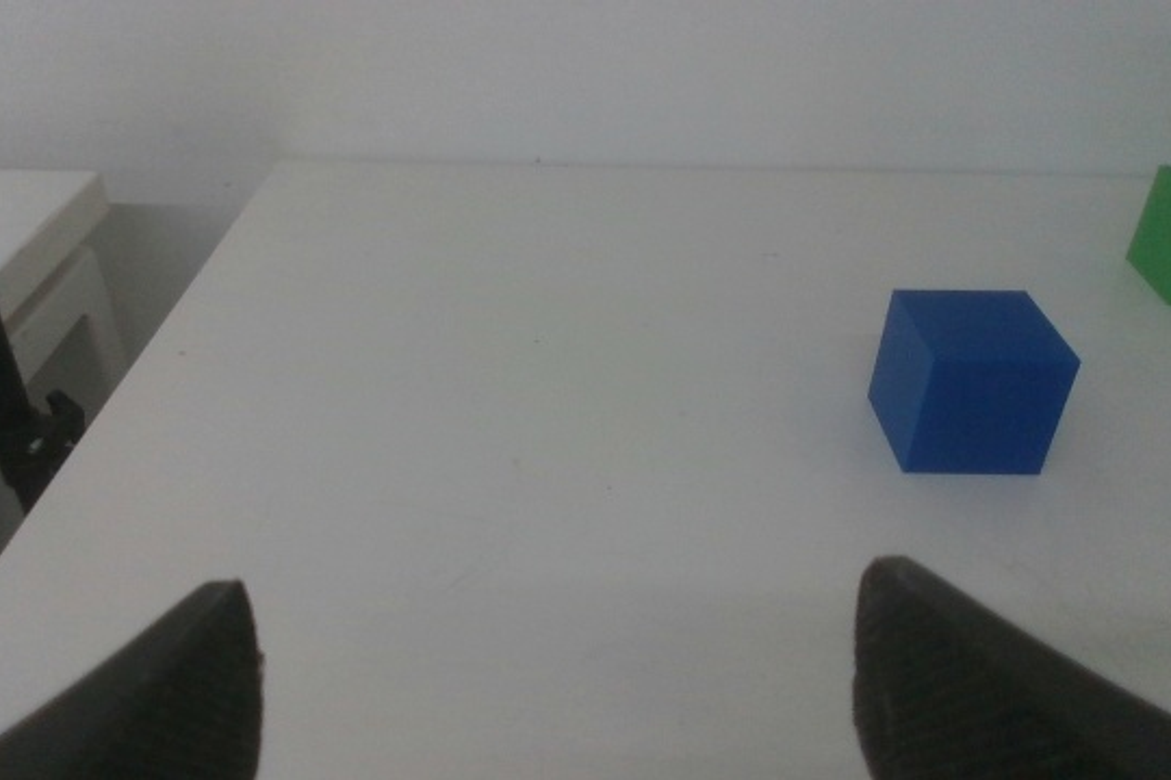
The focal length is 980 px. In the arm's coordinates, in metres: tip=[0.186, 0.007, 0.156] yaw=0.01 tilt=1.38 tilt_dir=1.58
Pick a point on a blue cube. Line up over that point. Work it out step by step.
Blue cube: pixel (970, 380)
Going straight down, the gripper lands: below the picture
Error right in the picture ~ 0.146 m
Error up in the picture ~ 0.198 m
Picture right, in the arm's axes = (cos(yaw), sin(yaw)) = (cos(0.01), sin(0.01)) = (1.000, 0.010)
Picture up, in the arm's axes = (-sin(yaw), cos(yaw)) = (-0.010, 1.000)
Move = error right * picture right + error up * picture up = 0.146 * (1.000, 0.010) + 0.198 * (-0.010, 1.000) = (0.144, 0.199) m
Goal = tip + move = (0.186, 0.007) + (0.144, 0.199) = (0.330, 0.206) m
Length of the move = sqrt(0.144**2 + 0.199**2) = 0.246 m
Lined up to begin with (within 0.02 m)? 0.246 >= 0.02, so no
